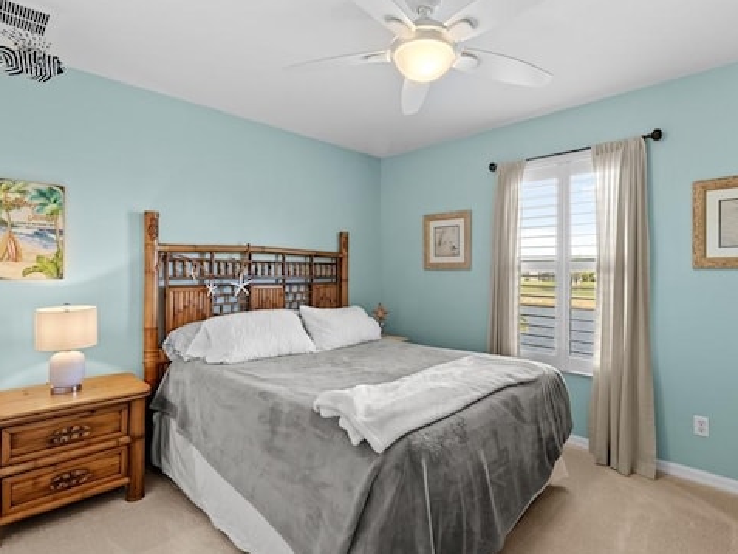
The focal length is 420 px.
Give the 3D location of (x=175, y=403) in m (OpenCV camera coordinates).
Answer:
(-1.20, 0.79, 2.70)

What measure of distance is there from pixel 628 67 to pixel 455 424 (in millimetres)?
2434

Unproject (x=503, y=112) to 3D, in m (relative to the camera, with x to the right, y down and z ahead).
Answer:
(1.08, -1.30, 3.29)

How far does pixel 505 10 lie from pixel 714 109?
1.87 m

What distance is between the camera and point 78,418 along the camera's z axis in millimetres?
2353

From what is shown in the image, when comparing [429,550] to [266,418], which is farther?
[266,418]

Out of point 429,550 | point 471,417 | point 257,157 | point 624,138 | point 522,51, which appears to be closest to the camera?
point 429,550

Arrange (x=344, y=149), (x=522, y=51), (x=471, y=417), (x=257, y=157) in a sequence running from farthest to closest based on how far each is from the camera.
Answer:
1. (x=344, y=149)
2. (x=257, y=157)
3. (x=522, y=51)
4. (x=471, y=417)

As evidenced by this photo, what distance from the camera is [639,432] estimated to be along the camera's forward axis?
2.69m

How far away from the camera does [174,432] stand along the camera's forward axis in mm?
2685

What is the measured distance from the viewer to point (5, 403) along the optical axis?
7.47 feet

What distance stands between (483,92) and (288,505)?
2.79 metres

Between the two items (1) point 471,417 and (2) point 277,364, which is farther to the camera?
(2) point 277,364

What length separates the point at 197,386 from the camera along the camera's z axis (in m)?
2.53

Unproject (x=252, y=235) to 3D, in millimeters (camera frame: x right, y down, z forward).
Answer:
(-971, -345, 3636)

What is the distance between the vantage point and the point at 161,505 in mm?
2483

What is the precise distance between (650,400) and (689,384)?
0.26 meters

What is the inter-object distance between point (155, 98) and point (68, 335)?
1749mm

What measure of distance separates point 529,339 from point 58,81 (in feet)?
12.3

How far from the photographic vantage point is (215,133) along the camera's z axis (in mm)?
3405

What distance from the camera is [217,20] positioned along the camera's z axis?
2.21 metres

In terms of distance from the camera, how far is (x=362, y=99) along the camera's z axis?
313 centimetres

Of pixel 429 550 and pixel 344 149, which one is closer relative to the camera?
pixel 429 550
